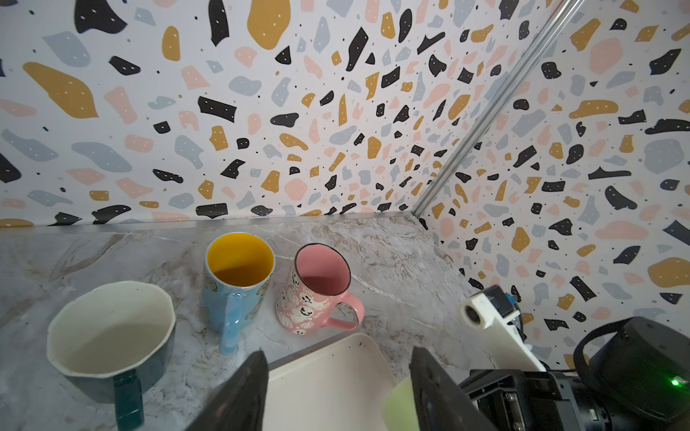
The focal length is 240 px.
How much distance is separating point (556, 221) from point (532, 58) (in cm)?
38.5

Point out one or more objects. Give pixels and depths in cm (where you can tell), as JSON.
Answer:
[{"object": "dark green mug", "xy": [111, 336], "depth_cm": 25.0}, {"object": "blue mug", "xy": [235, 284]}]

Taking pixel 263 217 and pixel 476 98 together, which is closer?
pixel 263 217

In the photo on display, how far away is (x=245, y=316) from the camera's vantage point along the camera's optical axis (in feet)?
1.074

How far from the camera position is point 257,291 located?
29.9 cm

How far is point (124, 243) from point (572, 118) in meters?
0.947

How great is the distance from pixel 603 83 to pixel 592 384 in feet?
2.065

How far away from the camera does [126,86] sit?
30.1 cm

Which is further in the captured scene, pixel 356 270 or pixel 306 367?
pixel 356 270

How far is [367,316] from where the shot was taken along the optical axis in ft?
1.549

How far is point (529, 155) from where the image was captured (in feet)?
2.101

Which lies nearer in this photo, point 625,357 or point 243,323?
point 625,357

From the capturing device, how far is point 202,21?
294 mm

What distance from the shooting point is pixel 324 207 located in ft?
2.122

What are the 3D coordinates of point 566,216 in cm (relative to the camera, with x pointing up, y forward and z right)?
(2.5, 59.2, 55.4)

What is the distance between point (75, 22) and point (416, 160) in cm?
66.8

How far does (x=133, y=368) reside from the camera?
0.651 ft

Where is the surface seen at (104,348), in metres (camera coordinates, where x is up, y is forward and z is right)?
(-0.115, 0.245, -0.240)
